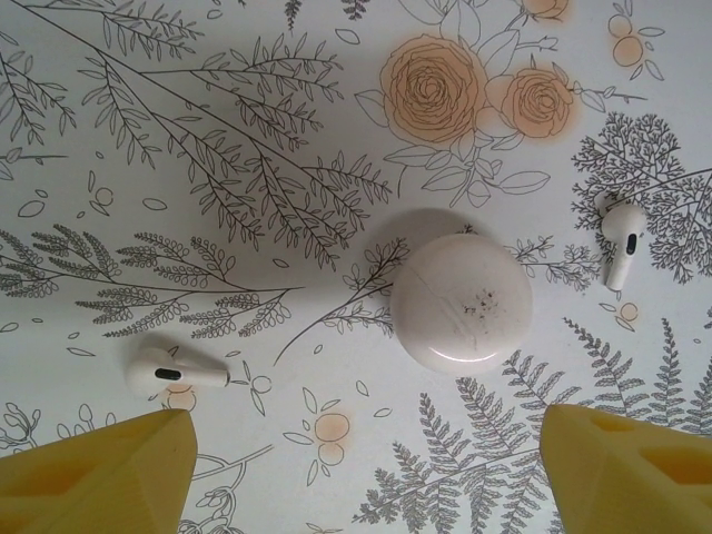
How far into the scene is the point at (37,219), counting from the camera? I'd say 144 millimetres.
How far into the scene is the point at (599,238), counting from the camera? I'd say 169 millimetres.
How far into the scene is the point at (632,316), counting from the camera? I'd say 173 millimetres.
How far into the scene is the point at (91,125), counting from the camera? I'd say 145 millimetres.
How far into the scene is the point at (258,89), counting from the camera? I'd say 151 millimetres.
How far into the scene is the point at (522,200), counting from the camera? I'd say 165 millimetres.
